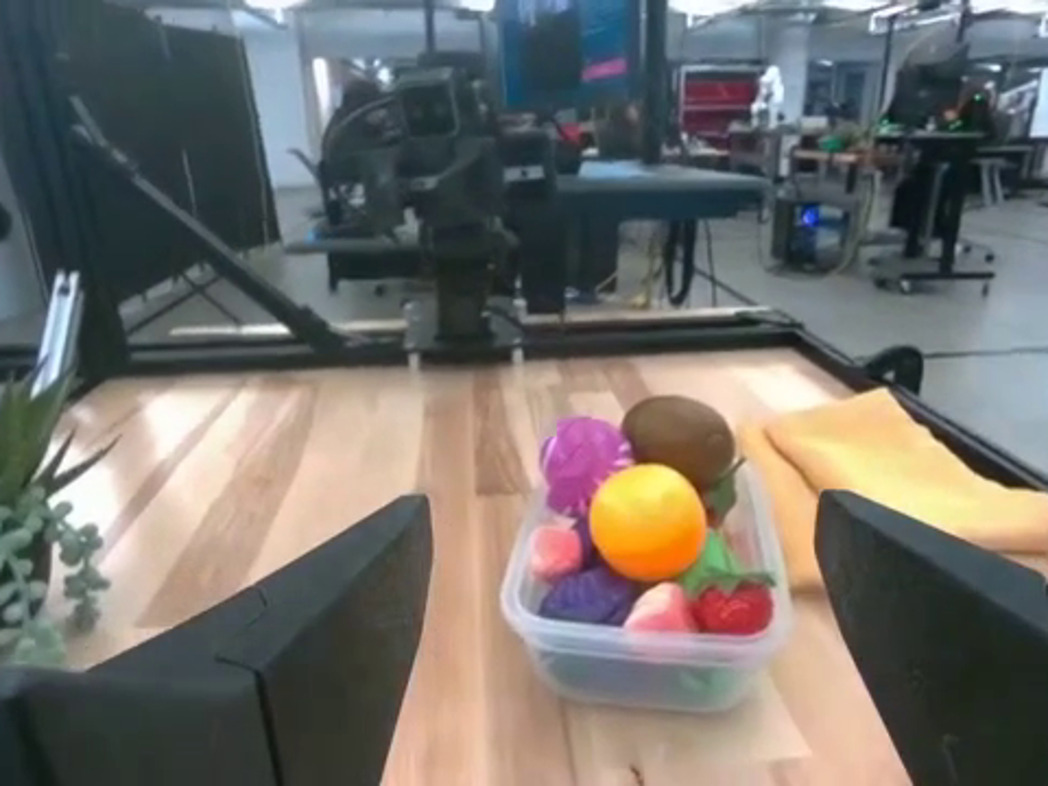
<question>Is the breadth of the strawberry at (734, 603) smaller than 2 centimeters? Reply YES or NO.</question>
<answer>NO</answer>
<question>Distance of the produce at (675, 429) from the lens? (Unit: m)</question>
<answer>0.367 meters</answer>
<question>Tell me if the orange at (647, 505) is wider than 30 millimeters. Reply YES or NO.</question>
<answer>YES</answer>
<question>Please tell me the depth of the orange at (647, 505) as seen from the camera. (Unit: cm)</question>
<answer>31.5 centimeters</answer>
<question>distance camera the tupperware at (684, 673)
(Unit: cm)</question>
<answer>28.8 centimeters</answer>
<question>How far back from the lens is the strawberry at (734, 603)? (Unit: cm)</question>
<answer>27.7 centimeters</answer>
